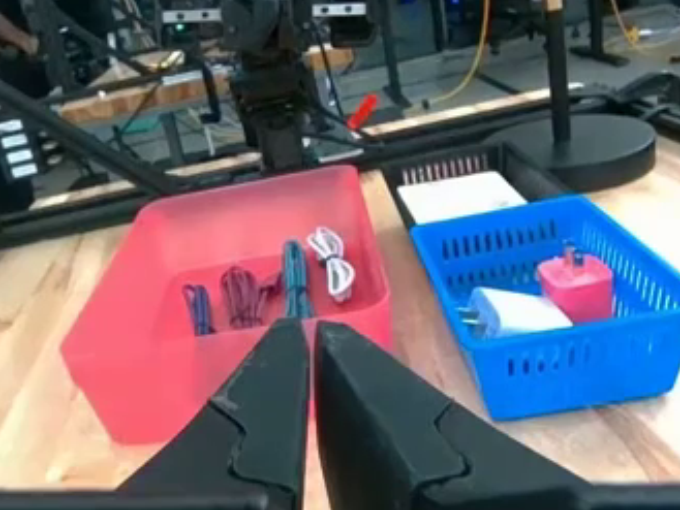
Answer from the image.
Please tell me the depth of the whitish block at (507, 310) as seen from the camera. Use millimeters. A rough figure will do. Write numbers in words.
three hundred seventy-six millimetres
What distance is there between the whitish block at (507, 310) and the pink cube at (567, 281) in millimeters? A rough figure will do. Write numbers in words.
forty-one millimetres
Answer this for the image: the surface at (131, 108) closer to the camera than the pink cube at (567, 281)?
no
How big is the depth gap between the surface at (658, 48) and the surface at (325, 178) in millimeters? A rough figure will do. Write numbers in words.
three thousand nine hundred forty-seven millimetres
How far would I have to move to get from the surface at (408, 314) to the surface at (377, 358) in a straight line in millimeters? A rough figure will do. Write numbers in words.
three hundred seventy-three millimetres
